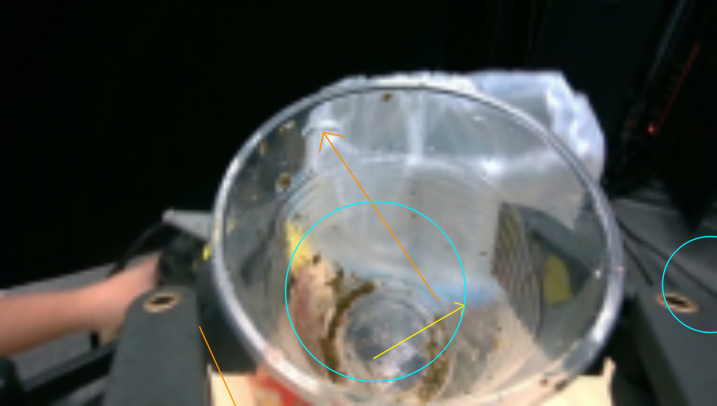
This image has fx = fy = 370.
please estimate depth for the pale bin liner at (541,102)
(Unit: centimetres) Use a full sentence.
The pale bin liner at (541,102) is at a depth of 33 centimetres.
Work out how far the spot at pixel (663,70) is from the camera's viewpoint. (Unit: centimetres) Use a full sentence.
The depth at the spot at pixel (663,70) is 167 centimetres.
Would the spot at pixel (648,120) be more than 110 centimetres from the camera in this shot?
yes
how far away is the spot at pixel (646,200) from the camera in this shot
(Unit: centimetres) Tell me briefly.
The spot at pixel (646,200) sits 183 centimetres from the camera.
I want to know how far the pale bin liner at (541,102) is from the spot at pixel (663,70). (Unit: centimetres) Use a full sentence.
The estimated distance from the spot at pixel (663,70) to the pale bin liner at (541,102) is 190 centimetres.
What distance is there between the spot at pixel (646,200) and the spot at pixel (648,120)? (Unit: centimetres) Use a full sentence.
The distance from the spot at pixel (646,200) to the spot at pixel (648,120) is 39 centimetres.
